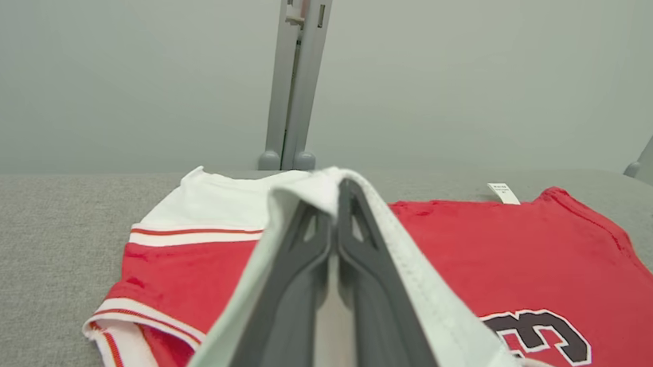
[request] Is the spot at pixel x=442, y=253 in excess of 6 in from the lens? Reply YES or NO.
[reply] YES
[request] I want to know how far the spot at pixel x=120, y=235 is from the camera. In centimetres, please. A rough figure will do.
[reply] 27
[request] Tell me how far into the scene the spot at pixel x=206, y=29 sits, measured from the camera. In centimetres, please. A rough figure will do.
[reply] 56
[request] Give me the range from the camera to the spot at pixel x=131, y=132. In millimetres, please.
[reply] 615
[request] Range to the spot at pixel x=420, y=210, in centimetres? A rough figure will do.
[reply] 35
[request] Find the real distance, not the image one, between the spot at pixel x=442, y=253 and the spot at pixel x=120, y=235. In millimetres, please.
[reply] 244
